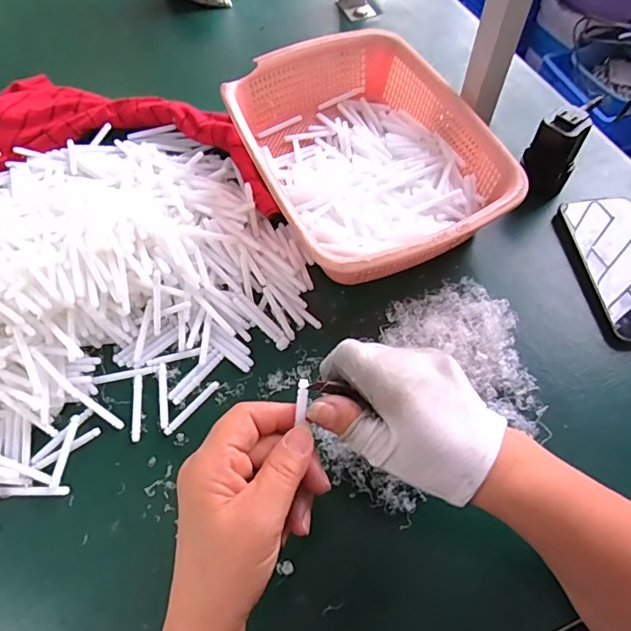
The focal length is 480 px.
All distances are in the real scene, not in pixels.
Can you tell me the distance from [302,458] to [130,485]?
182 mm

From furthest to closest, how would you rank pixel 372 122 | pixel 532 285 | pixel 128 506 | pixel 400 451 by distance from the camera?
pixel 372 122 > pixel 532 285 > pixel 128 506 > pixel 400 451

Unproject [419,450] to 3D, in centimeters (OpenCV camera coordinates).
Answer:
(6.0, 7.8, 27.7)

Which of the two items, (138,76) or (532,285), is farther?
(138,76)

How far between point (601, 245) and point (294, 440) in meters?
0.378

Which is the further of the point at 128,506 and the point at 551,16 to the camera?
the point at 551,16

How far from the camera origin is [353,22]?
696mm

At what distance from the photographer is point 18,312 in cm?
40.8

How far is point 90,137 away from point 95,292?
244 millimetres

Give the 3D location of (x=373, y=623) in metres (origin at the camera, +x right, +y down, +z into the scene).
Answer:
(0.045, 0.240, 0.375)

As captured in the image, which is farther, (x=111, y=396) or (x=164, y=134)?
(x=164, y=134)

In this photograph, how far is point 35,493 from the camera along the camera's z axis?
37.7 centimetres

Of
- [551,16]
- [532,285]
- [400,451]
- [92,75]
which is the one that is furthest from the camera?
[551,16]

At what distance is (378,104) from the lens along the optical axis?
580mm

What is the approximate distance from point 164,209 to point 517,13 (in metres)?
0.373

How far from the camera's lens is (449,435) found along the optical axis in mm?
281

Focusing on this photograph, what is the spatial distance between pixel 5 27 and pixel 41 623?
793 mm

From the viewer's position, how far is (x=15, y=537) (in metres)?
0.367

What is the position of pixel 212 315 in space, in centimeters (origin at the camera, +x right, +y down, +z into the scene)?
(-9.5, 0.0, 44.6)

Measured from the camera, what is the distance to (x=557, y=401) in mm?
402

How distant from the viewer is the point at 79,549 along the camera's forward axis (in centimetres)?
35.9

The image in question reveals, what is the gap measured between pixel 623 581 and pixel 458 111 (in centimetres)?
41.3

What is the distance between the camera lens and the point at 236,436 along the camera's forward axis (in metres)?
0.274
